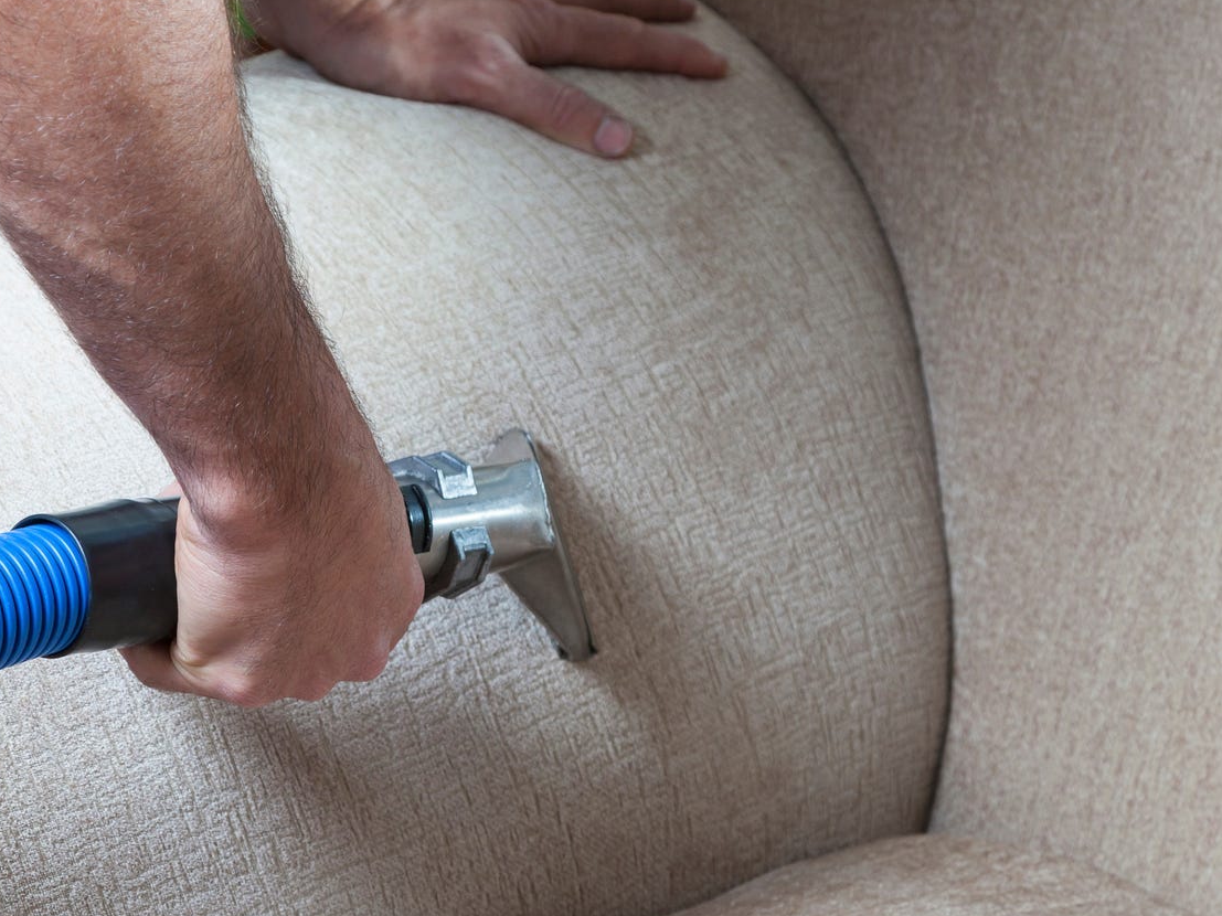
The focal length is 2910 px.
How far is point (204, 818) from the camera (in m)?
1.10
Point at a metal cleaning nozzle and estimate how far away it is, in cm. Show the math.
Position in the image: (493, 533)
Endpoints: (425, 456), (592, 653)
Apparent span = √((592 - 425)² + (653 - 456)²) = 258 px
Physical span ≈ 10.0 cm
Distance = focal length · physical span / apparent span = 2910 · 10.0 / 258 = 112.8 cm
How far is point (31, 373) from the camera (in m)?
1.14
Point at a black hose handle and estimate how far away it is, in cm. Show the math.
Position in the image: (148, 568)
Endpoints: (89, 581), (423, 514)
Apparent span = √((423 - 89)² + (581 - 514)²) = 341 px
Physical span ≈ 11.9 cm
Distance = focal length · physical span / apparent span = 2910 · 11.9 / 341 = 101.6 cm
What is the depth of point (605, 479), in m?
1.20
